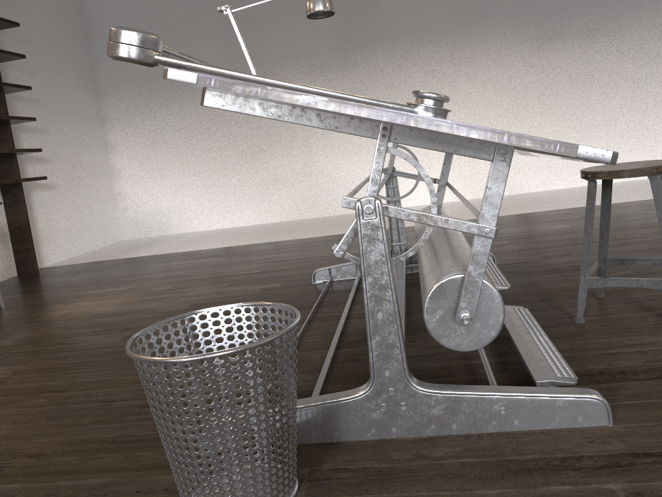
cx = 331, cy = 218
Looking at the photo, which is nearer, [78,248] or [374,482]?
[374,482]

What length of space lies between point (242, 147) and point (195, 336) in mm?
4286

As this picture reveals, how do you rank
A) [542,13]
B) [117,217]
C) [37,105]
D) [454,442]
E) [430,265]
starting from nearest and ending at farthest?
[454,442] → [430,265] → [37,105] → [542,13] → [117,217]

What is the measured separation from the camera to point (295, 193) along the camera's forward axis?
6.47 meters

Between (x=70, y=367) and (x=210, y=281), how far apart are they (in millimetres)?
1384

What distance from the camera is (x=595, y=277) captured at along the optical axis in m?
1.95

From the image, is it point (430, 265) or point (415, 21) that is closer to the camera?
point (430, 265)

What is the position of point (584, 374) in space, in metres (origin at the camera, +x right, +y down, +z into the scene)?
(0.70, 0.43, 1.58)

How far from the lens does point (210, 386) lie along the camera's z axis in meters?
1.03

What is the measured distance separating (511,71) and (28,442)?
221 inches

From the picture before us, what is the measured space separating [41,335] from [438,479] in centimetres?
229

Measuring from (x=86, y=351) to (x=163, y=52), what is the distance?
5.14 ft

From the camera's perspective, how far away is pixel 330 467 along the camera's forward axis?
1280 mm

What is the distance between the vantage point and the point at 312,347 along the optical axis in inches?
82.4

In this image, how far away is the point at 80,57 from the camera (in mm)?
6378

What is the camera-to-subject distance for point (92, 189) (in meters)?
6.31

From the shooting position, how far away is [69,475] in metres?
1.40

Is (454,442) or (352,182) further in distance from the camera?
(352,182)

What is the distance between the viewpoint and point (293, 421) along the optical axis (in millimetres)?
1177

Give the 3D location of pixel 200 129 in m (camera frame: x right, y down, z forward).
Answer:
(-1.49, -1.01, 6.52)

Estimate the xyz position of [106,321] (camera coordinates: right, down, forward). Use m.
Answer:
(-1.13, 0.52, 2.89)

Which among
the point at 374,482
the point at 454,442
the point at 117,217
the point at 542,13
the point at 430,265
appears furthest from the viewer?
the point at 117,217

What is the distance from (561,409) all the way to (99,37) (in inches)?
260
